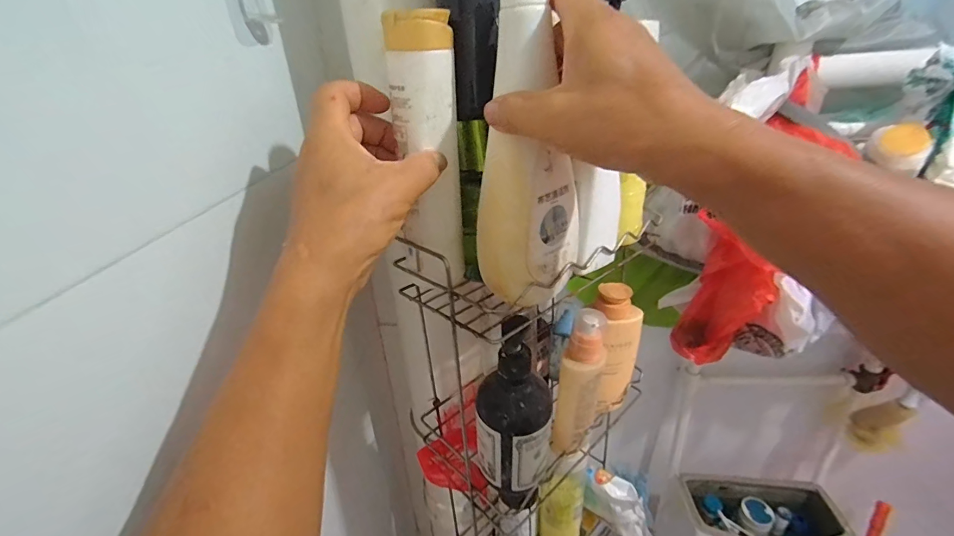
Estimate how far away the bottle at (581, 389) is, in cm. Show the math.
Opposite edges: (592, 308), (567, 454)
Real span ≈ 16.5 cm
Span in pixels = sqrt((592 - 567)^2 + (454 - 308)^2) = 148 px
Focal length ≈ 410 px
Depth = focal length * real span / span in pixels = 410 * 16.5 / 148 = 45.7 cm
